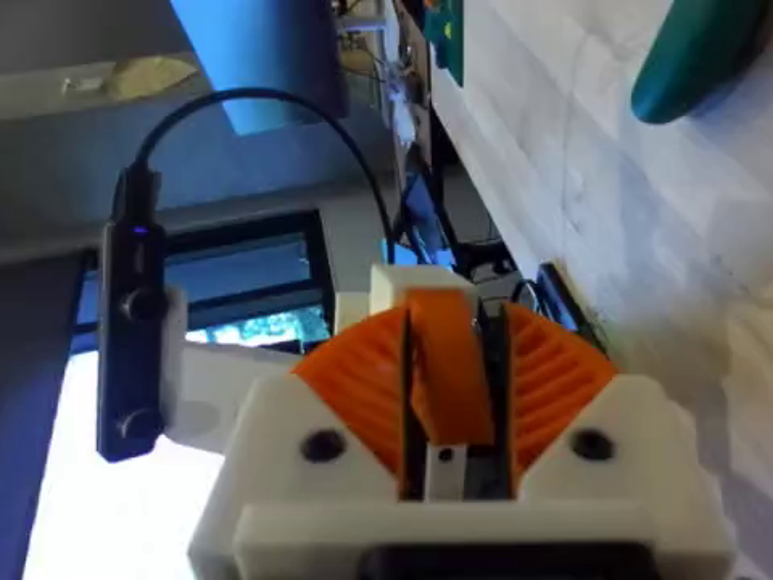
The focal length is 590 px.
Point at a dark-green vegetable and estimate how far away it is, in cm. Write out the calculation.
Location: (714, 58)
Opposite edges: (656, 38), (734, 75)
Span in the image = sqrt((734 - 656)^2 + (75 - 38)^2) = 86 px
Actual span ≈ 3.7 cm
Depth = focal length * actual span / span in the image = 590 * 3.7 / 86 = 25.4 cm
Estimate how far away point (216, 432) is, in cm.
31.5
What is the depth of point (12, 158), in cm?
297.6
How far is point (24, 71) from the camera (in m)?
3.043
